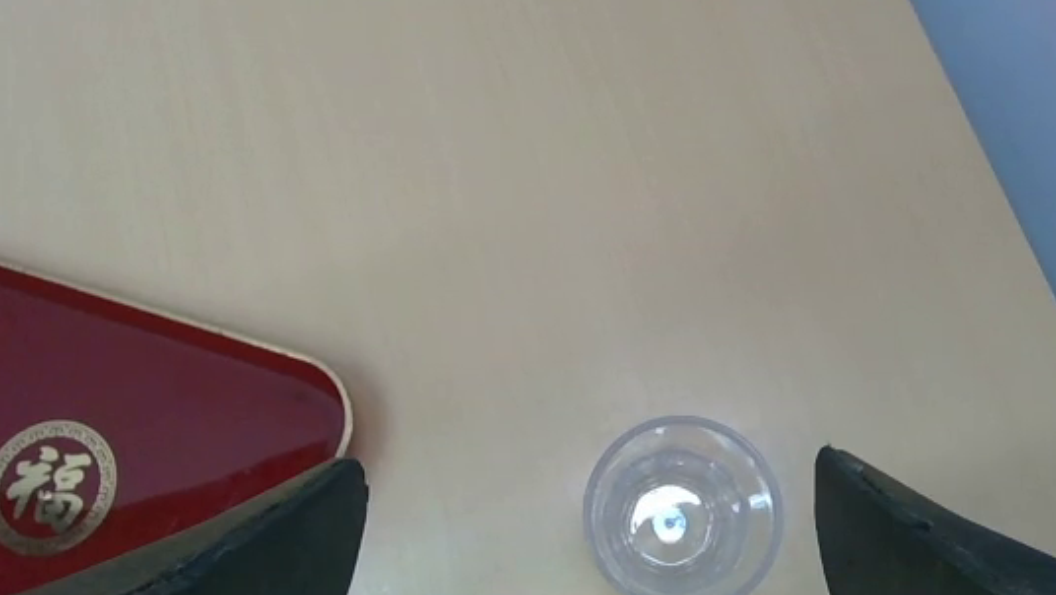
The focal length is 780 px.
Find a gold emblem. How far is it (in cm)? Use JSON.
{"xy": [48, 487], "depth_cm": 31.9}
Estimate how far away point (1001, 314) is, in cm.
34.3
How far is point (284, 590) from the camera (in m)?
0.113
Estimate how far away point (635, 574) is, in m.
0.314
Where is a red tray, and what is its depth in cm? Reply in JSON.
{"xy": [134, 422], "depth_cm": 32.6}
